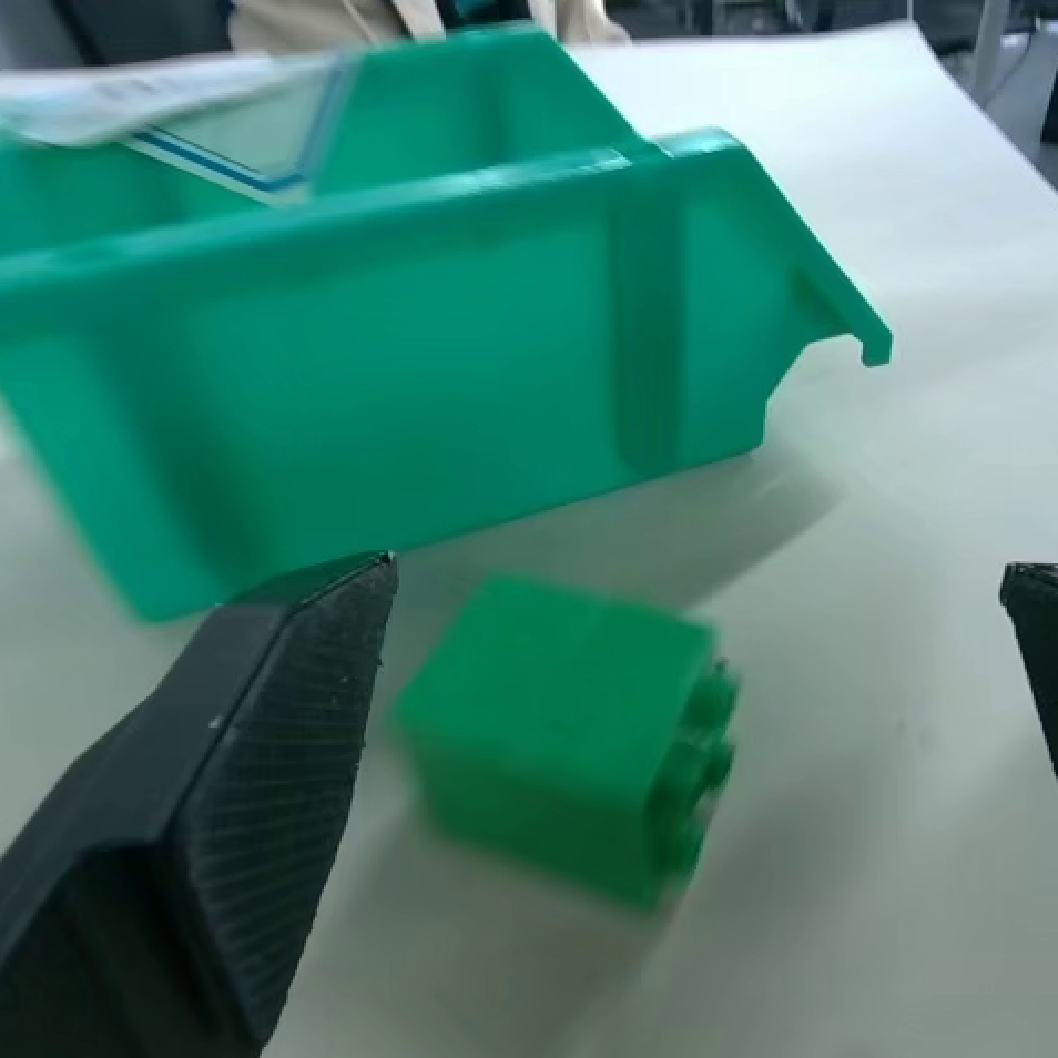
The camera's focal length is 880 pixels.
The camera is separated from the block at (564, 735) by 5 inches.
The true width of the block at (564, 735) is 2 inches.
